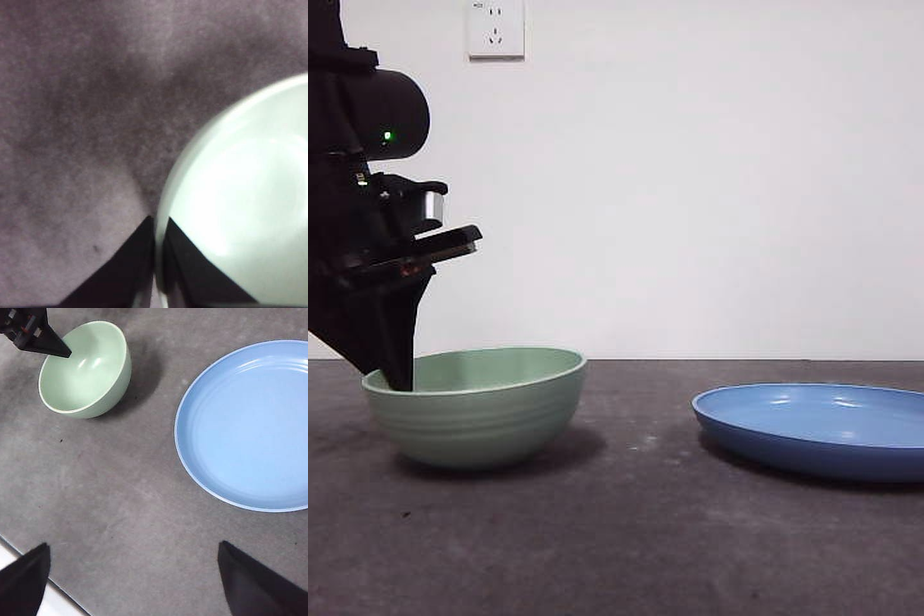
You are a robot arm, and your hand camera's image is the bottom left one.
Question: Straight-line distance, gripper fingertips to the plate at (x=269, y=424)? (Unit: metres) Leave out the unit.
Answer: 0.287

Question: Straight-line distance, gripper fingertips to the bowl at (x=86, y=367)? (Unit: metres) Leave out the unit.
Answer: 0.397

